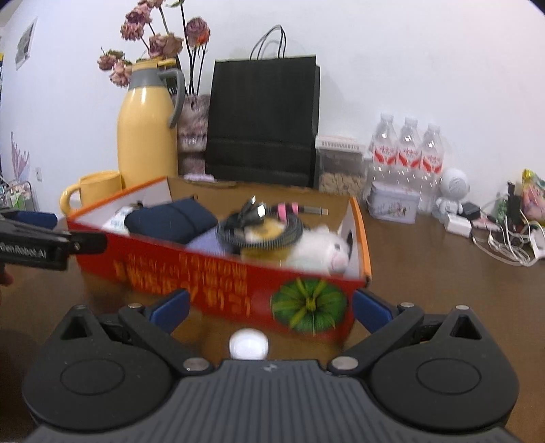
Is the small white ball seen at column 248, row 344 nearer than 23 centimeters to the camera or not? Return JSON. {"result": true}
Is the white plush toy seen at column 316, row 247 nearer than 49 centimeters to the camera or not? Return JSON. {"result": true}
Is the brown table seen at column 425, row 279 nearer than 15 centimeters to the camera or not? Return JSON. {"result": false}
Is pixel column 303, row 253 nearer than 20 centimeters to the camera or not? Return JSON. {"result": false}
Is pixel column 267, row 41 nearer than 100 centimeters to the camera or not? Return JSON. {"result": true}
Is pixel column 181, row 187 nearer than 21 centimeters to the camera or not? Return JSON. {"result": false}
